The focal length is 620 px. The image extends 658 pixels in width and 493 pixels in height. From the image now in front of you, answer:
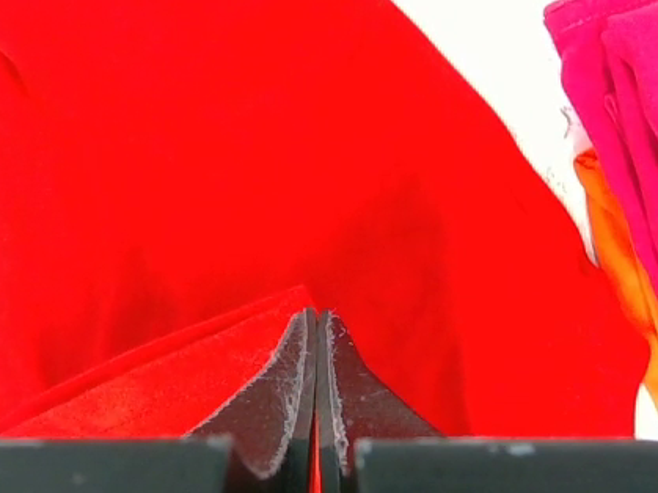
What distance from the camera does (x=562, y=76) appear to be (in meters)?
0.200

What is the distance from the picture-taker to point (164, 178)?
0.274 m

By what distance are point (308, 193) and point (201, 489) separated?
228 mm

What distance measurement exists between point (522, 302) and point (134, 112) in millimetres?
185

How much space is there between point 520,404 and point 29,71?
26.3 cm

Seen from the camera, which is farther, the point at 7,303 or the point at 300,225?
the point at 7,303

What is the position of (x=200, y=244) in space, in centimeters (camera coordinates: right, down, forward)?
(-5.7, -0.1, 27.2)

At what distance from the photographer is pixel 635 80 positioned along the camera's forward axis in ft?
0.602

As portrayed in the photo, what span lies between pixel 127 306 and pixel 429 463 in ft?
0.884

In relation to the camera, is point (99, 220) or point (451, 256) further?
point (99, 220)

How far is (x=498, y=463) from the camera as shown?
3.3cm

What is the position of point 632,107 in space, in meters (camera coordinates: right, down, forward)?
(0.092, -0.042, 0.185)

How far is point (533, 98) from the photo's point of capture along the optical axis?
240mm

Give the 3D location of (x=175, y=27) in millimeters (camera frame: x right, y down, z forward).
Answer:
(-67, -96, 267)

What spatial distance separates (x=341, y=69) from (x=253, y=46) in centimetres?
4.0

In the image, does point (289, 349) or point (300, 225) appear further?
point (300, 225)

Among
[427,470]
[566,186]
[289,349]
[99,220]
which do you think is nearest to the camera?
[427,470]

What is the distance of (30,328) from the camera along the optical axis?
297 millimetres

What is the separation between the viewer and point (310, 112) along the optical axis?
25.6 centimetres

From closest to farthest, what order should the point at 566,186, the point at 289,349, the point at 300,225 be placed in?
the point at 289,349
the point at 566,186
the point at 300,225

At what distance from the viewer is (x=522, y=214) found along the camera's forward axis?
238 mm

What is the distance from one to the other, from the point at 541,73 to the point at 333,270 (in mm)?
114

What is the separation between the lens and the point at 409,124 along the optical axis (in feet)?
0.812
